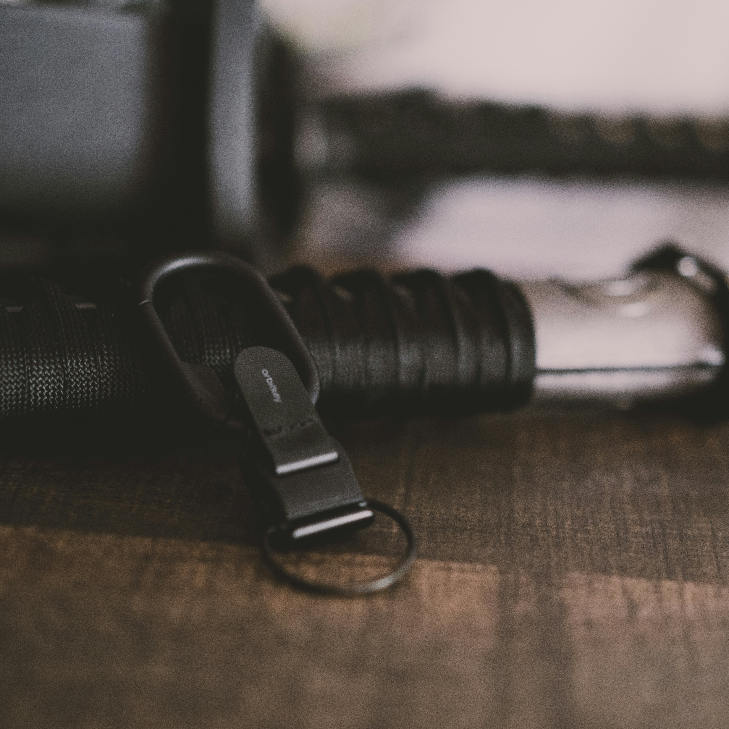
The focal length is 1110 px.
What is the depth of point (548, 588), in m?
0.225
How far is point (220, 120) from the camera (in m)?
0.296
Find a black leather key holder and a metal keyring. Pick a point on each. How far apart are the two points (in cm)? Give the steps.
Black leather key holder: at (277, 429), depth ~ 22.0 cm
Metal keyring: at (351, 588), depth ~ 21.4 cm
Offset in the image plane ~ 3.4 cm
Depth offset = 22.0 - 21.4 = 0.6 cm
Total distance = sqrt(offset in the image plane**2 + depth offset**2) = sqrt(3.4**2 + 0.6**2) = 3.5 cm
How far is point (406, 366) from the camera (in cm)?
25.5
